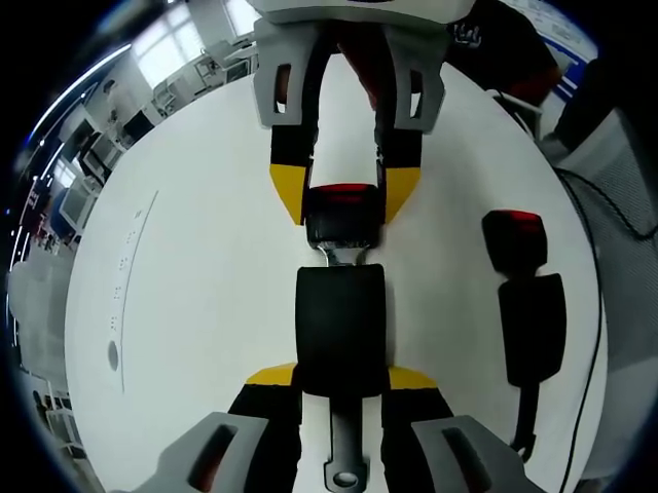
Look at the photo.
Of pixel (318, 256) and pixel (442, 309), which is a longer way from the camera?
Pixel (318, 256)
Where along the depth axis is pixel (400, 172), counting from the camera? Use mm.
109 millimeters
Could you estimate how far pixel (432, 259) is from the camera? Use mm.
145 millimeters
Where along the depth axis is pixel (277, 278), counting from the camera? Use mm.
153 millimeters
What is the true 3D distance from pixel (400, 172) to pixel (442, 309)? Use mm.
91 millimeters
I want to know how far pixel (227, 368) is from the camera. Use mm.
133 millimeters
